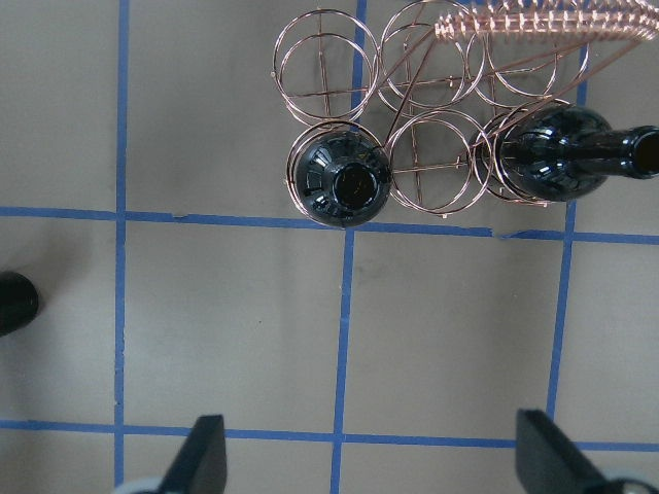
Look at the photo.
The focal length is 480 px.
I'm trying to aim at the bottle located at (563,149) — tell me the sideways and up/down shift. (in mm) A rough figure will do. Count right and down as positive.
147, -110
how far ahead along the gripper direction is the bottle located at (563,149)
(in mm) A rough figure will do.
178
